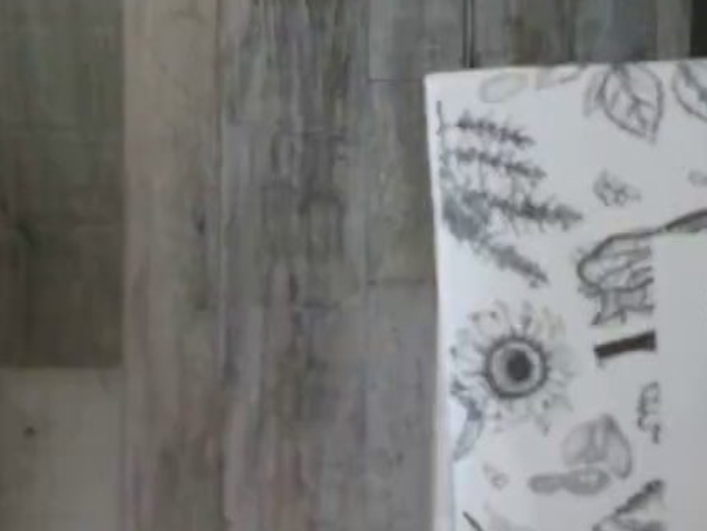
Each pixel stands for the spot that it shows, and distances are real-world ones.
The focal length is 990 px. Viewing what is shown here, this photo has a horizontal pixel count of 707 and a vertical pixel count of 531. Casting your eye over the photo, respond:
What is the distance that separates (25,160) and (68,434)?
5.29 inches

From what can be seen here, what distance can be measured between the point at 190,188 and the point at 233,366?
89mm

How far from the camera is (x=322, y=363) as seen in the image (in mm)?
482

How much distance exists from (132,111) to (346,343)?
15.2 centimetres

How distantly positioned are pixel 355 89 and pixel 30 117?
0.157 m

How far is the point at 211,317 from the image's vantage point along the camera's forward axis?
19.17 inches

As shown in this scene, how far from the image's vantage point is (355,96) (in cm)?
47.5

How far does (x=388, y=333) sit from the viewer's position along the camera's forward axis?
47.8 cm

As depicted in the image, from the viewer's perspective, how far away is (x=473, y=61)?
0.470m

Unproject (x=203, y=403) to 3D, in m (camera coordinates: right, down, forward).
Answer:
(-0.073, 0.067, 0.489)

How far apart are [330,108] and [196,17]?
0.251 ft

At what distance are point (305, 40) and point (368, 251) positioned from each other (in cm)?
10.4

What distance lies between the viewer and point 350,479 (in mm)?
482

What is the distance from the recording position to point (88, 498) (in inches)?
19.48

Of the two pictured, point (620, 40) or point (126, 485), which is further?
point (126, 485)

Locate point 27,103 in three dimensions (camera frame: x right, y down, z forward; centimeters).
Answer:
(-15.6, -7.8, 49.3)

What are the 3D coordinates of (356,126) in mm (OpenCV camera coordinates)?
(2, -66, 476)

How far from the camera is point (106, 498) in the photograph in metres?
0.494

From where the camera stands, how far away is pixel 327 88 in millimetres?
476
